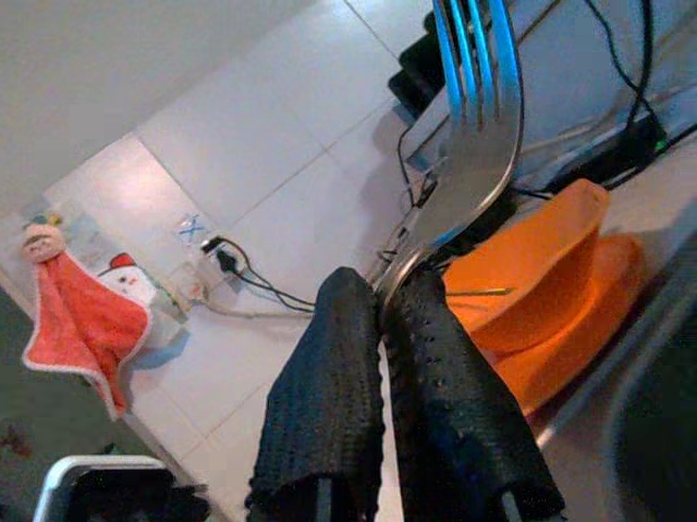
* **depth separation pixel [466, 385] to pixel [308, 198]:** 849 mm
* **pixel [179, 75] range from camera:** 906 mm
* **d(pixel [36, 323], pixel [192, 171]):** 396 mm
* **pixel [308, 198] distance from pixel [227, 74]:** 318 mm
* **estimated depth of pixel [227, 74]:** 921 mm
